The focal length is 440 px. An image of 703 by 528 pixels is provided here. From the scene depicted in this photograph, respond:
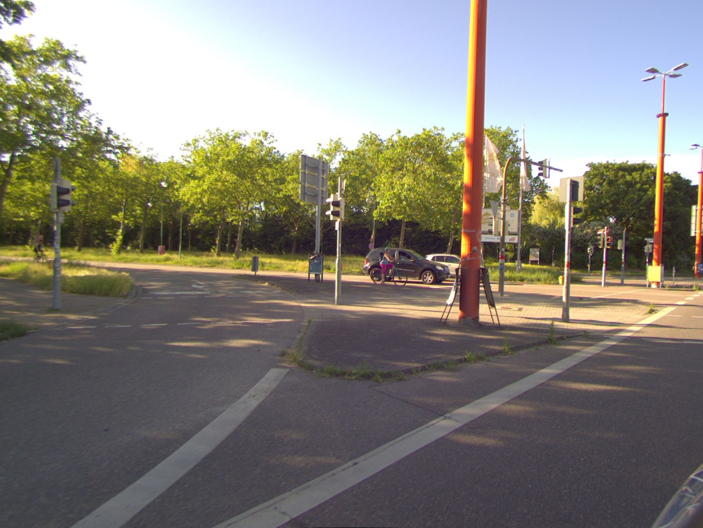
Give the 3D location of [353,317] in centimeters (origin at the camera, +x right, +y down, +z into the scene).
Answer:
(5, 118, 1010)

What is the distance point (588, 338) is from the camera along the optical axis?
852cm

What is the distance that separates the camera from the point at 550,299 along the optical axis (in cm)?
1536

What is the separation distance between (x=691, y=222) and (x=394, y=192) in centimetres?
4125

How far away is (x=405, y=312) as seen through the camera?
11101mm

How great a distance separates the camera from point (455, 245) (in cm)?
6022

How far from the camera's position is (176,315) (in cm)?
992

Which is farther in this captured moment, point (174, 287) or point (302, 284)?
point (302, 284)

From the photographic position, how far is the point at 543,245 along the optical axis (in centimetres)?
5801

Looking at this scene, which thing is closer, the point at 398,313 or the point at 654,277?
the point at 398,313

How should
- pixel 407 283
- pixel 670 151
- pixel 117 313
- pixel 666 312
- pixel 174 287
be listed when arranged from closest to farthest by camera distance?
pixel 117 313 → pixel 666 312 → pixel 174 287 → pixel 407 283 → pixel 670 151

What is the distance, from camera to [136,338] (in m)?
7.45

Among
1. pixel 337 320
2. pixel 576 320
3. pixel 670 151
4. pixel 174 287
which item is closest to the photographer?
pixel 337 320

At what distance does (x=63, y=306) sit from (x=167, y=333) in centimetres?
496

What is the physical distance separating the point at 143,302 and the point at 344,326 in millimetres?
6678

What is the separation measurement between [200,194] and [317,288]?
21130mm

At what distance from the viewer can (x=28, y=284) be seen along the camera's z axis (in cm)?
1553

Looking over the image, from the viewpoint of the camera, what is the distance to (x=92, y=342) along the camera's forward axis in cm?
710

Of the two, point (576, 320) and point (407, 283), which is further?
point (407, 283)

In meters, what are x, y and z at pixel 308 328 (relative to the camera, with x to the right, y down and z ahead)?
(-0.85, 1.21, 8.61)

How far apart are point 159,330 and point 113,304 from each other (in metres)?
4.55

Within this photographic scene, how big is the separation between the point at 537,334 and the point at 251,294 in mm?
9101

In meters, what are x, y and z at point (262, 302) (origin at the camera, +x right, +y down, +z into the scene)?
(-2.53, 1.05, 12.43)
